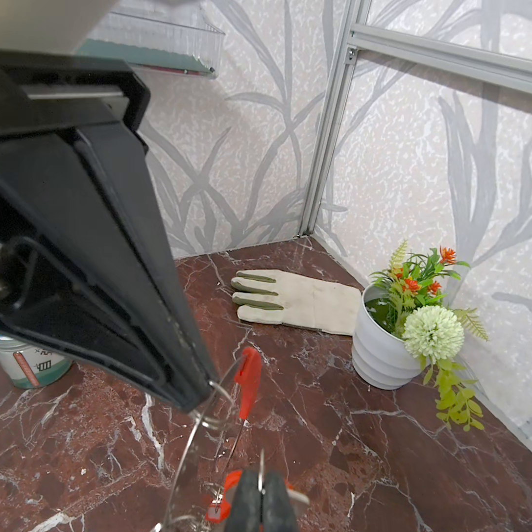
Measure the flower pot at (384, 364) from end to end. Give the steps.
Physical size ≈ 10.0 cm
Opposite edges: (354, 333), (407, 382)
Size in the image = √((407 - 354)² + (382 - 333)²) = 72 px
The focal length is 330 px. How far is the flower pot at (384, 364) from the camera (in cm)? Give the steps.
Depth = focal length · physical size / size in the image = 330 · 10.0 / 72 = 45.8 cm
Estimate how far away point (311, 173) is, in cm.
81.1
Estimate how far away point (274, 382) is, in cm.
49.8
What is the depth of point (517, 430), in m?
0.515
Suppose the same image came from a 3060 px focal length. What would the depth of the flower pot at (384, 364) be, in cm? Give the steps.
Depth = focal length · physical size / size in the image = 3060 · 10.0 / 72 = 425.0 cm
